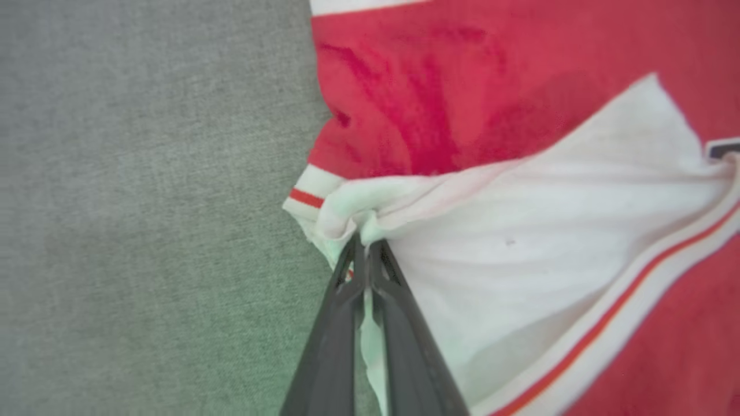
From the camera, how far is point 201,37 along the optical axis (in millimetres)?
109

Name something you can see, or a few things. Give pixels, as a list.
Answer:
- white sleeve (520, 242)

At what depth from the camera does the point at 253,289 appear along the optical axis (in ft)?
0.332

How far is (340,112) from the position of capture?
0.335 ft

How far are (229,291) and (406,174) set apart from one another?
0.251 ft

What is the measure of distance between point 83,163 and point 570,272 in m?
0.191

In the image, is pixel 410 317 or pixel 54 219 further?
pixel 54 219

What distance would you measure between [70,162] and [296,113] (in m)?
0.094

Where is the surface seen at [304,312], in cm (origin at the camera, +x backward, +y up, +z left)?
(-10.0, -4.1, 2.3)

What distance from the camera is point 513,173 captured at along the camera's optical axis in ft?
0.335

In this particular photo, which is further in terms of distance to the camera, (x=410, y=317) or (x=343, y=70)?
(x=343, y=70)

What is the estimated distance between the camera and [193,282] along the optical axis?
0.336ft

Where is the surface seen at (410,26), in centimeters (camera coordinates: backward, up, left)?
(-10.5, 6.3, -1.6)

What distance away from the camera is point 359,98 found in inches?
4.04

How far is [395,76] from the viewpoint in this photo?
0.104 metres

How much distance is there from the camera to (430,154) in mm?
104

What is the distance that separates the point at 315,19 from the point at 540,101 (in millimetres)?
90
